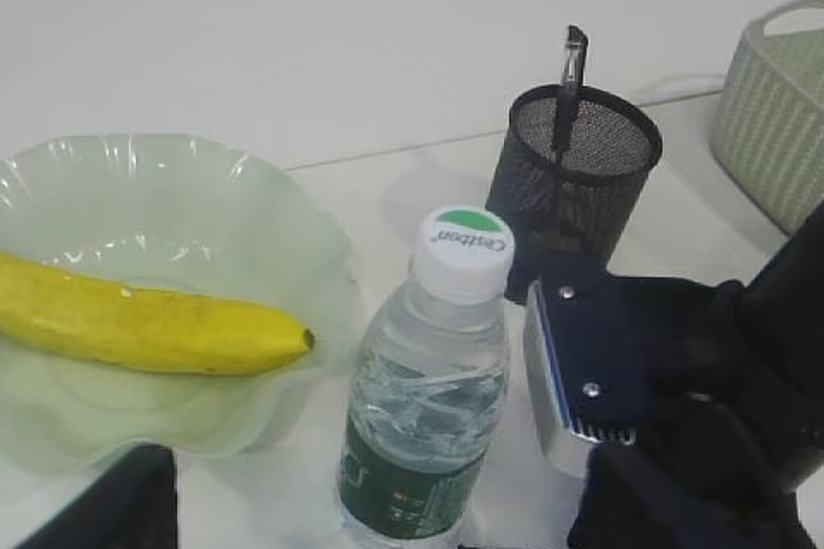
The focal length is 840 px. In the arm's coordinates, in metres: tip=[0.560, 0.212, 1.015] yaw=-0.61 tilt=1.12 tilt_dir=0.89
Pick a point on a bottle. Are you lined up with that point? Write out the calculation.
Bottle: at (427, 389)
Where the gripper would land if it went straight down: below the image
Error right in the image ≈ 0.039 m
Error up in the image ≈ 0.116 m
Image right, in the arm's axes = (cos(yaw), sin(yaw)) = (cos(-0.61), sin(-0.61)) = (0.820, -0.573)
Image up, in the arm's axes = (-sin(yaw), cos(yaw)) = (0.573, 0.820)
Move = error right × image right + error up × image up = 0.039 × (0.820, -0.573) + 0.116 × (0.573, 0.820) = (0.098, 0.073) m
Goal = tip + move = (0.560, 0.212) + (0.098, 0.073) = (0.658, 0.285) m
Distance to move = √(0.098² + 0.073²) = 0.122 m
Lined up (within 0.02 m)? 0.122 ≥ 0.02, so no
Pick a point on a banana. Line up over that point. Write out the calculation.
Banana: at (145, 329)
Where the gripper would land if it went straight down: below the image
Error right in the image ≈ -0.079 m
Error up in the image ≈ 0.205 m
Image right, in the arm's axes = (cos(yaw), sin(yaw)) = (cos(-0.61), sin(-0.61)) = (0.820, -0.573)
Image up, in the arm's axes = (-sin(yaw), cos(yaw)) = (0.573, 0.820)
Move = error right × image right + error up × image up = -0.079 × (0.820, -0.573) + 0.205 × (0.573, 0.820) = (0.053, 0.213) m
Goal = tip + move = (0.560, 0.212) + (0.053, 0.213) = (0.613, 0.425) m
Distance to move = √(0.053² + 0.213²) = 0.219 m
Lined up already (within 0.02 m)? 0.219 ≥ 0.02, so no
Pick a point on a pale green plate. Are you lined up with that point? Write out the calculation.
Pale green plate: at (141, 209)
Where the gripper would land if it went straight down: below the image
Error right in the image ≈ -0.098 m
Error up in the image ≈ 0.303 m
Image right, in the arm's axes = (cos(yaw), sin(yaw)) = (cos(-0.61), sin(-0.61)) = (0.820, -0.573)
Image up, in the arm's axes = (-sin(yaw), cos(yaw)) = (0.573, 0.820)
Move = error right × image right + error up × image up = -0.098 × (0.820, -0.573) + 0.303 × (0.573, 0.820) = (0.093, 0.305) m
Goal = tip + move = (0.560, 0.212) + (0.093, 0.305) = (0.653, 0.517) m
Distance to move = √(0.093² + 0.305²) = 0.319 m
Lined up (within 0.02 m)? 0.319 ≥ 0.02, so no
